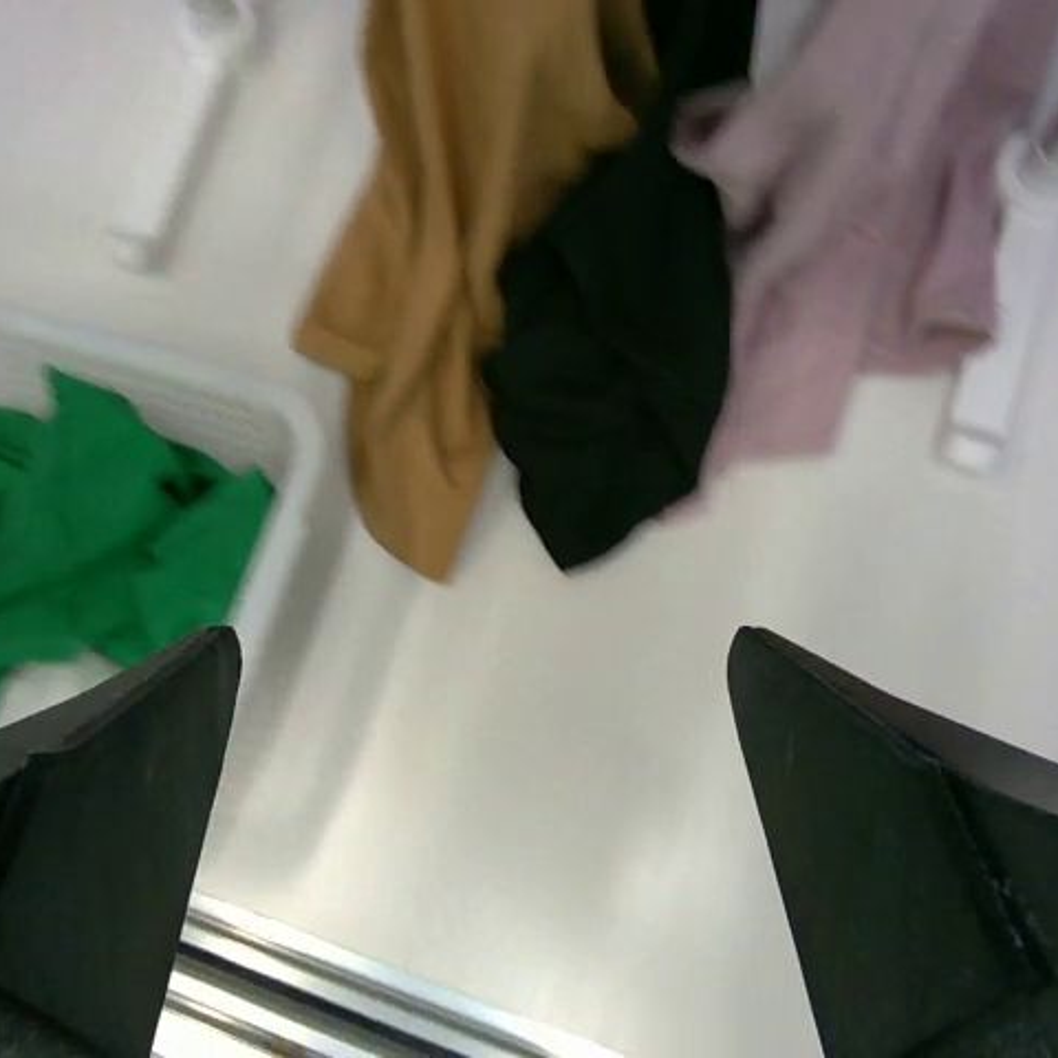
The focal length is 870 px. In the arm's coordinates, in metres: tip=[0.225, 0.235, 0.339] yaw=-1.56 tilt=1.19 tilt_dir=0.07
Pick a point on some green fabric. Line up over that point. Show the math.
Green fabric: pixel (69, 534)
Where the gripper would land: (579, 763)
Offset right in the image: about -0.244 m
Offset up in the image: about 0.108 m
Image right, in the arm's axes = (cos(yaw), sin(yaw)) = (cos(-1.56), sin(-1.56)) = (0.011, -1.000)
Image up, in the arm's axes = (-sin(yaw), cos(yaw)) = (1.000, 0.011)
Move = offset right * image right + offset up * image up = -0.244 * (0.011, -1.000) + 0.108 * (1.000, 0.011) = (0.105, 0.245) m
Target = tip + move = (0.225, 0.235) + (0.105, 0.245) = (0.330, 0.480) m
Distance to move = sqrt(0.105^2 + 0.245^2) = 0.267 m
Lined up to begin with (within 0.02 m)? 0.267 >= 0.02, so no
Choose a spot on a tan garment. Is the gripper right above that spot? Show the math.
Tan garment: pixel (494, 93)
Where the gripper would land: (579, 763)
Offset right in the image: about -0.016 m
Offset up in the image: about 0.263 m
Image right, in the arm's axes = (cos(yaw), sin(yaw)) = (cos(-1.56), sin(-1.56)) = (0.011, -1.000)
Image up, in the arm's axes = (-sin(yaw), cos(yaw)) = (1.000, 0.011)
Move = offset right * image right + offset up * image up = -0.016 * (0.011, -1.000) + 0.263 * (1.000, 0.011) = (0.263, 0.019) m
Target = tip + move = (0.225, 0.235) + (0.263, 0.019) = (0.488, 0.254) m
Distance to move = sqrt(0.263^2 + 0.019^2) = 0.264 m
Lined up (within 0.02 m)? 0.264 >= 0.02, so no
